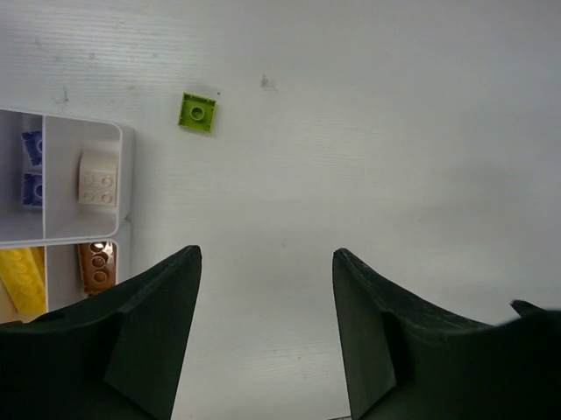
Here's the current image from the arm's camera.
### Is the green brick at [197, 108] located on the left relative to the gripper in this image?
Yes

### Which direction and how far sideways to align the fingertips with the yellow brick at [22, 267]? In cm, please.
Left by 20.8cm

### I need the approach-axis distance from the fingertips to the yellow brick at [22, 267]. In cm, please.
6.3cm

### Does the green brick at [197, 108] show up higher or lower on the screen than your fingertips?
Higher

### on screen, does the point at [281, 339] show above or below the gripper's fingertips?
Below

